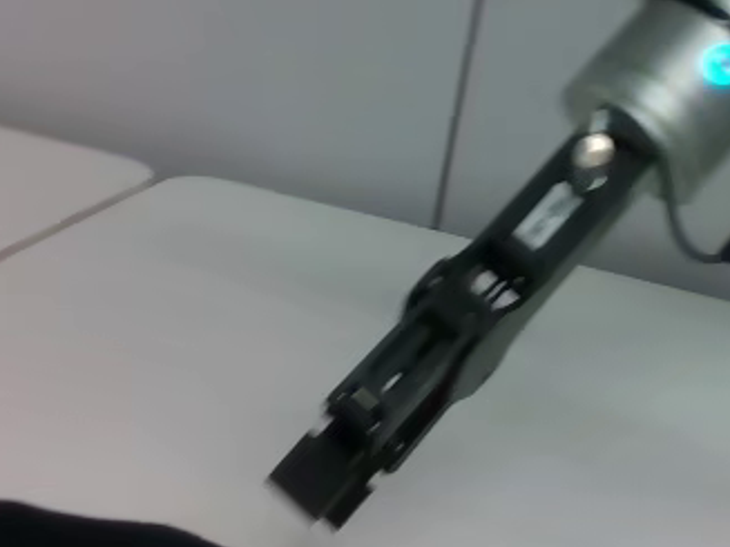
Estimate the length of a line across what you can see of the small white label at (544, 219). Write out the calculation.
Physical size ≈ 2.2 cm
Endpoints: (525, 242), (571, 190)
Size in pixels = √((571 - 525)² + (242 - 190)²) = 69 px
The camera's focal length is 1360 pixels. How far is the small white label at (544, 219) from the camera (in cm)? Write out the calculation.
Distance = focal length × physical size / size in pixels = 1360 × 2.2 / 69 = 43.4 cm
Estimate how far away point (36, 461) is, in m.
0.491
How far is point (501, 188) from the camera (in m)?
0.847
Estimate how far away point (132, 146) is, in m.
0.877
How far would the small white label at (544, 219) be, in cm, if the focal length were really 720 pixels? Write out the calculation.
Distance = focal length × physical size / size in pixels = 720 × 2.2 / 69 = 23.0 cm
